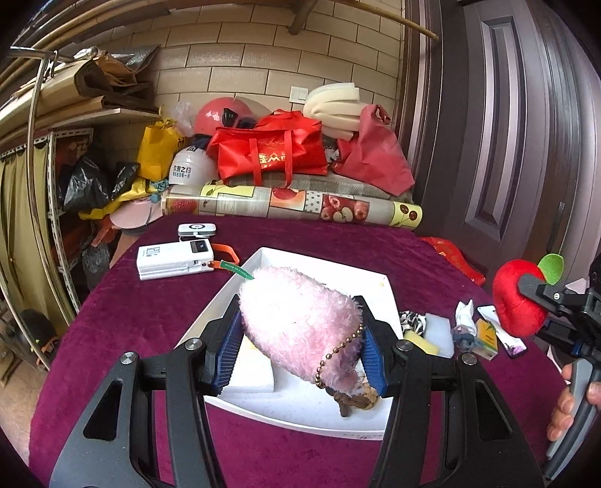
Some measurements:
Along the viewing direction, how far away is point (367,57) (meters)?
0.874m
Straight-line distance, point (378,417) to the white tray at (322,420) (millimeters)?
64mm
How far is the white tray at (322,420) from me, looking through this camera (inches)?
7.4in
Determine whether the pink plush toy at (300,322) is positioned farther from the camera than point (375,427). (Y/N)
N
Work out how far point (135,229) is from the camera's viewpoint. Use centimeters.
69.4cm
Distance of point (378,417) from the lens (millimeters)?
192mm
